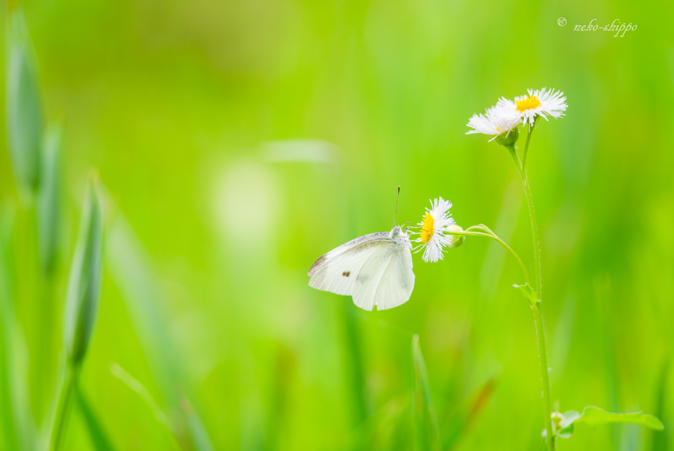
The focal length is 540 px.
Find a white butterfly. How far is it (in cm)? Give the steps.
Location: (368, 270)
Opposite edges: (310, 276), (411, 264)
Size in pixels = √((411 - 310)² + (276 - 264)²) = 102 px
Real size ≈ 3.1 cm
Depth = focal length × real size / size in pixels = 540 × 3.1 / 102 = 16.4 cm
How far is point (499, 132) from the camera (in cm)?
12.7
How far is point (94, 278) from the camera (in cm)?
14.4
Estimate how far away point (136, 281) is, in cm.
20.2
